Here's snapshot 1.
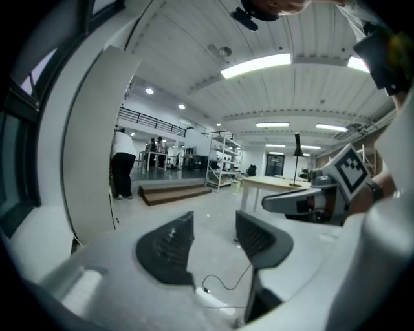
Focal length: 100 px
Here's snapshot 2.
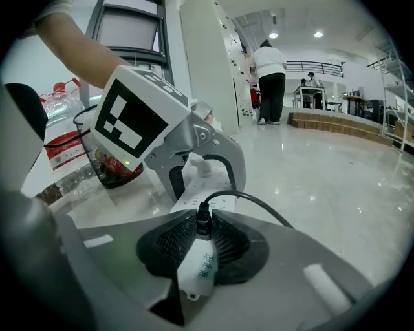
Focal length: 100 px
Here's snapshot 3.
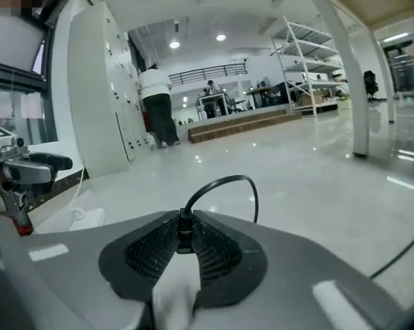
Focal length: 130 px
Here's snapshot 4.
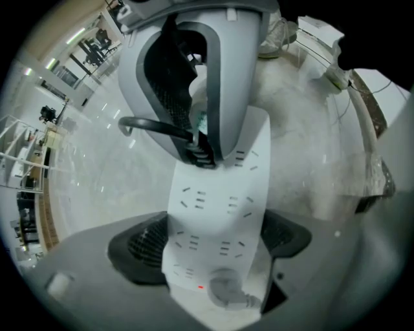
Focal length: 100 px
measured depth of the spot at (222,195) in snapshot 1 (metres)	2.66
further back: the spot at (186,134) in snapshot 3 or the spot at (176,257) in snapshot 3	spot at (186,134) in snapshot 3
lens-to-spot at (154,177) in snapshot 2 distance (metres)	0.30
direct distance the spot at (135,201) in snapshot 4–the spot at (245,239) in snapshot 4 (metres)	0.15
